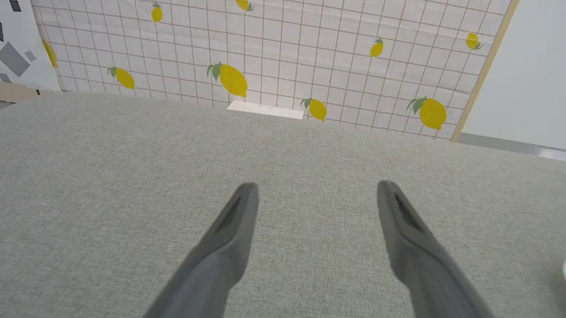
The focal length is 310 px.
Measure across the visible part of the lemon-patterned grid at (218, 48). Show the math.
Physical span ≈ 125.3 cm
Edge pixels: (52, 48), (490, 48)
Span in the image = 490 - 52 = 438 px
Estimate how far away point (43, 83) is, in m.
0.986
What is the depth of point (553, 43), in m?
0.901
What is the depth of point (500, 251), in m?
0.249
